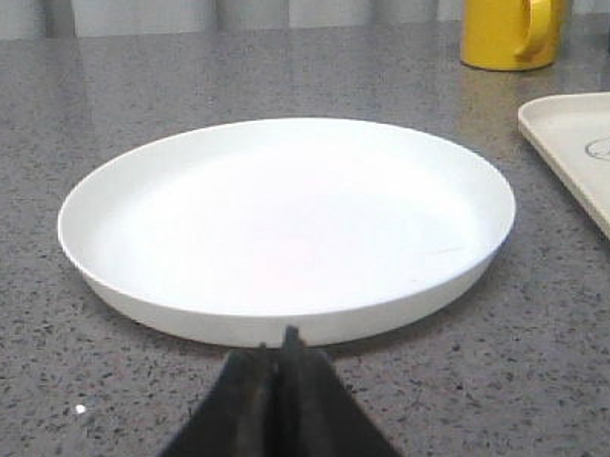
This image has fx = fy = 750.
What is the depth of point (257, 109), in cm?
50.4
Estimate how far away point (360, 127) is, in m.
0.396
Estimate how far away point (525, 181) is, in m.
0.371
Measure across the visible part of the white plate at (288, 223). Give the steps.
True size ≈ 17.3 cm
Edge pixels: (62, 246), (514, 219)
Size in pixels = √((514 - 62)² + (246 - 219)²) = 453 px
